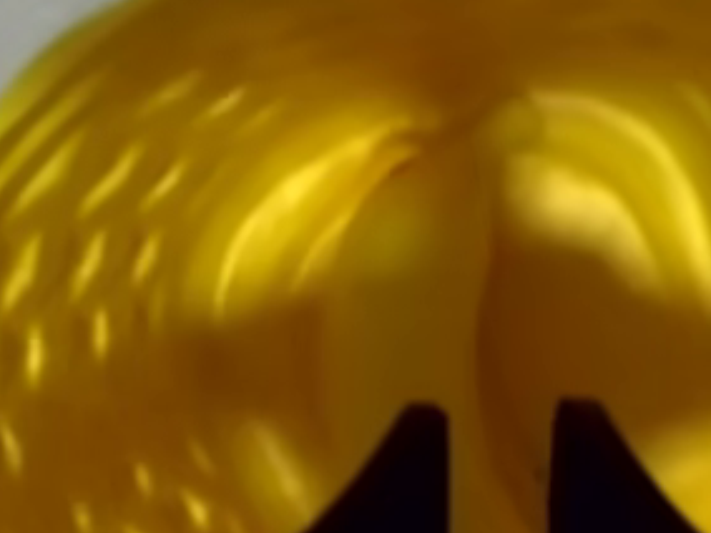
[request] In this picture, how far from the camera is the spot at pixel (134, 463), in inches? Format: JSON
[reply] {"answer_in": 7.9}
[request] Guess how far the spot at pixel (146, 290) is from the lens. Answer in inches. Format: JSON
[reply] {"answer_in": 8.4}
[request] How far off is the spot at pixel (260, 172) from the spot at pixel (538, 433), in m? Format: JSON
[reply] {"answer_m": 0.090}
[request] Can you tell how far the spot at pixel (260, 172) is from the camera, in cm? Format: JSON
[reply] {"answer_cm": 22.4}
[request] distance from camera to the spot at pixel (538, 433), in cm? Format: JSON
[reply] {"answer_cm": 22.8}
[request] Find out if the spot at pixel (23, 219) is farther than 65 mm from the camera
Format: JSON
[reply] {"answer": true}
